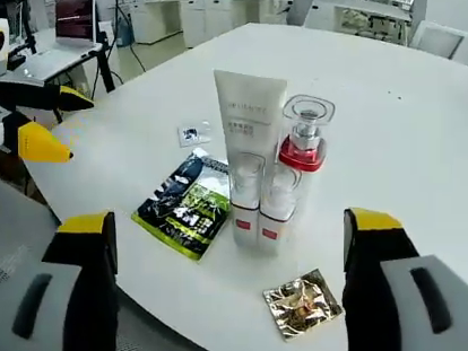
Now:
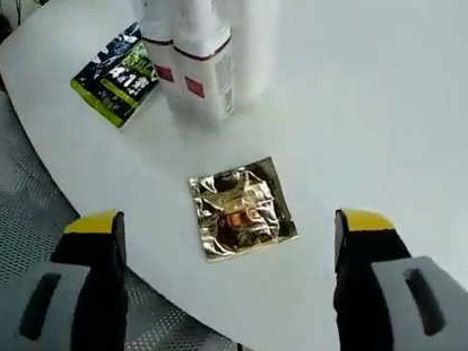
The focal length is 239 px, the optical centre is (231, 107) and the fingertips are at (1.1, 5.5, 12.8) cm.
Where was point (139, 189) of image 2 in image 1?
[225, 306]
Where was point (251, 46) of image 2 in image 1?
[306, 205]
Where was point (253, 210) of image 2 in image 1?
[311, 303]
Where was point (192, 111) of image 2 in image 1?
[260, 246]
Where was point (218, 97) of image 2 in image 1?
[284, 237]
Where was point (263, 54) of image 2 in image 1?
[311, 204]
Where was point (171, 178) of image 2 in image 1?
[247, 293]
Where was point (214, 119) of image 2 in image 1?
[276, 249]
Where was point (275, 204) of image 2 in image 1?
[325, 297]
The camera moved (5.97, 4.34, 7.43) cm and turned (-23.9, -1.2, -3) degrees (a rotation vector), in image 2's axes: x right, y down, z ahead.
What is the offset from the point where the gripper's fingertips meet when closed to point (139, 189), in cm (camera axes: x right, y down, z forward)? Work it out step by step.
Match in image 1: (225, 306)
Lens distortion: noticeable, but triangulation still works here
With the camera's turn undone = (225, 306) rotated by (23.9, 1.2, 3) degrees = (225, 175)
Shift in x = 225 − 139 = 86 px
Pixels from centre = 225 − 231 = -6 px
Depth = (focal length × move right − pixels from centre × move ahead) / shift = (239 × 5.97 − (-6) × 7.43) / 86 = (1426.83 − (-44.58)) / 86 = 1471.41 / 86 = 17.1 cm
Right of the camera ≈ -7.3 cm
Down from the camera ≈ 6.5 cm
Offset = (right, down, depth) − fingertips = (-7.3, 6.5, 17.1) − (1.1, 5.5, 12.8) = (-8.4, 1.0, 4.3) cm
Between the fingers? no
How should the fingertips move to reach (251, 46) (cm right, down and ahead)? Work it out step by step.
Match in image 1: (306, 205)
Lens distortion: too large to triangulate
Depth by eye ≈ 14.6 cm
Right of the camera = (x − centre x) × depth / focal length = (251 − 231) × 14.6 / 239 = 1.2 cm
Down from the camera = (y − centre y) × depth / focal length = (46 − 107) × 14.6 / 239 = -3.7 cm
Offset = (right, down, depth) − fingertips = (1.2, -3.7, 14.6) − (1.1, 5.5, 12.8) = (0.1, -9.2, 1.8) cm
Between the fingers? no
